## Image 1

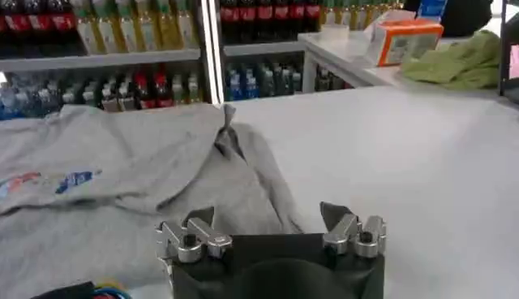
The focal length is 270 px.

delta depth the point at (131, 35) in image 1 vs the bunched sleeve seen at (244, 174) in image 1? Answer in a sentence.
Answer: The point at (131, 35) in image 1 is 73.7 centimetres farther back.
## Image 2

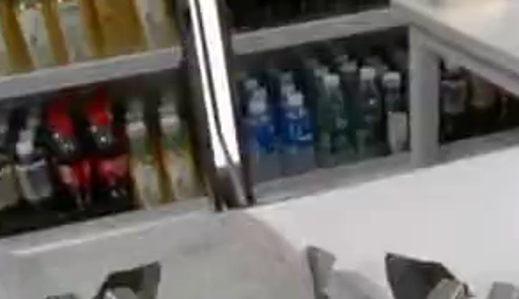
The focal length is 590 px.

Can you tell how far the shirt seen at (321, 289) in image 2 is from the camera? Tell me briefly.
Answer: Around 34.8 centimetres.
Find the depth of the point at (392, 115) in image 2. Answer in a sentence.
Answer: The depth is 128.2 centimetres.
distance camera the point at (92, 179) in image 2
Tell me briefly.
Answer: Close to 121.2 centimetres.
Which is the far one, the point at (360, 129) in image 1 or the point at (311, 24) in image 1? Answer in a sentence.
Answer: The point at (311, 24) in image 1 is the more distant one.
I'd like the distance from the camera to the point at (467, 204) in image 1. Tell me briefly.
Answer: About 25.9 centimetres.
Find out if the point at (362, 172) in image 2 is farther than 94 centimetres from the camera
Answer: Yes.
